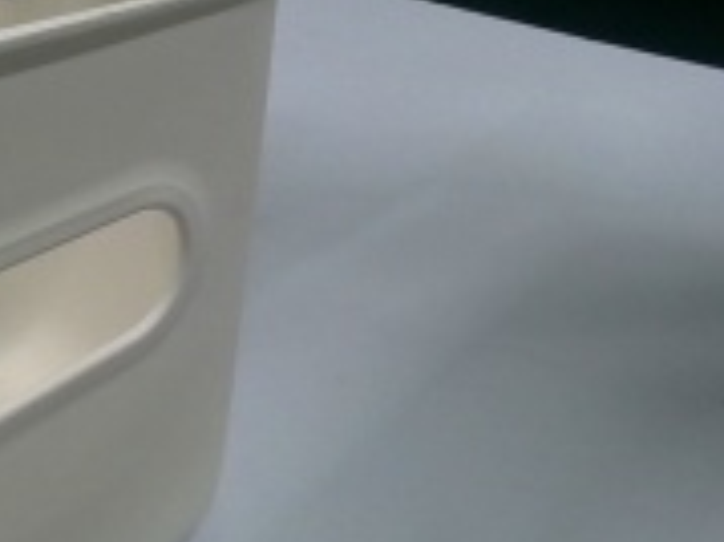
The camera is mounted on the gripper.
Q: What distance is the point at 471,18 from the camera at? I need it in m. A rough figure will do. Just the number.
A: 0.66
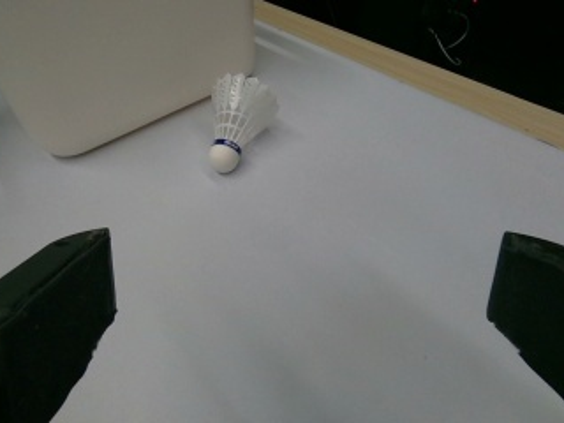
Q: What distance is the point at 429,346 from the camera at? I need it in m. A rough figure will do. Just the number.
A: 0.22
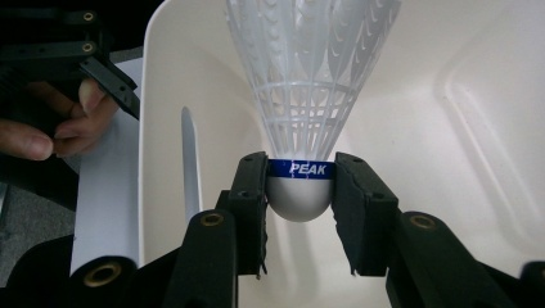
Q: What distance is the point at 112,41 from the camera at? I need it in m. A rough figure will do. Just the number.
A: 0.17
